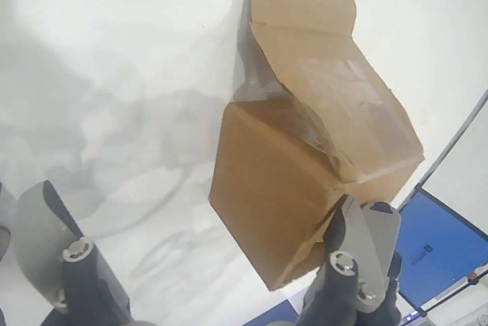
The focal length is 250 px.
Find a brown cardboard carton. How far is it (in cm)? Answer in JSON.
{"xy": [287, 157], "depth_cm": 11.1}
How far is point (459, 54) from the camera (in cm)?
23.7
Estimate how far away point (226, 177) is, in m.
0.158
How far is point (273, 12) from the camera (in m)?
0.112
